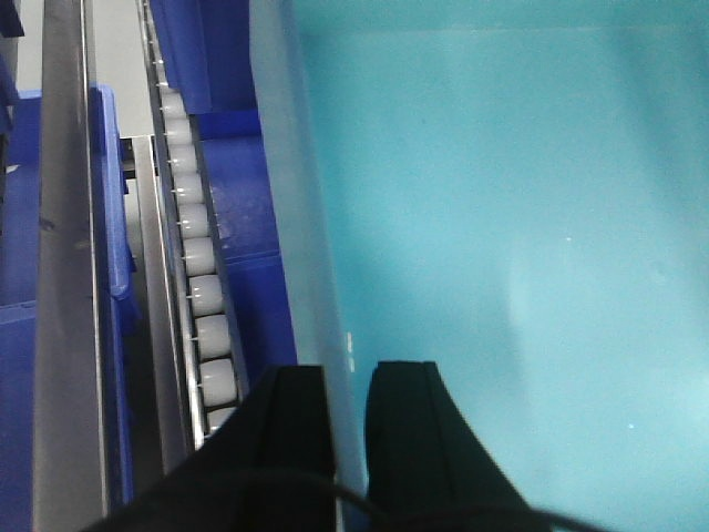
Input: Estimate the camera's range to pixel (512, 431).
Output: 21.4 centimetres
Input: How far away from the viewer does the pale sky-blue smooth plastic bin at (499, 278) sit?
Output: 20.7 centimetres
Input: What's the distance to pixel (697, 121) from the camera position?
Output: 25.6 centimetres
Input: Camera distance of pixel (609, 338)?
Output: 21.3 centimetres
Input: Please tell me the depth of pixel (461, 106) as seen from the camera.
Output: 21.5 centimetres
